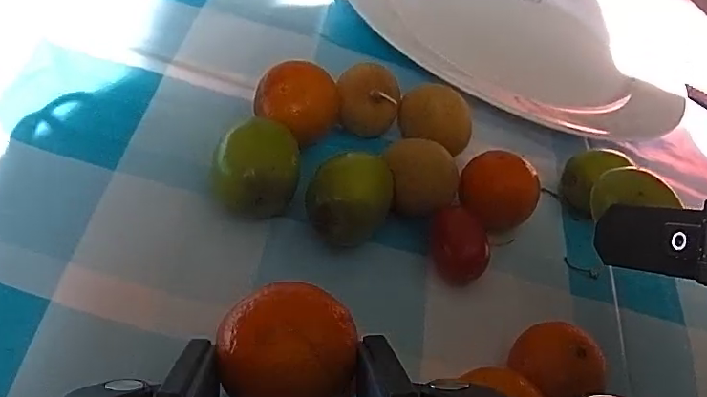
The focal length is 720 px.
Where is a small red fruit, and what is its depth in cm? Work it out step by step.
Pixel: (459, 240)
Opposite edges: (444, 208), (473, 281)
Apparent span = √((473 - 444)² + (281 - 208)²) = 79 px
Real span ≈ 2.7 cm
Distance from the camera = focal length × real span / apparent span = 720 × 2.7 / 79 = 24.6 cm
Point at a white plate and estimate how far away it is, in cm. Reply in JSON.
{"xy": [501, 25], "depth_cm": 38.0}
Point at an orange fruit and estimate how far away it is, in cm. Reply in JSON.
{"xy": [289, 340], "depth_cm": 14.1}
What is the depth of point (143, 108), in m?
0.269
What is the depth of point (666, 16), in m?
0.416
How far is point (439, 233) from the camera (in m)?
0.238
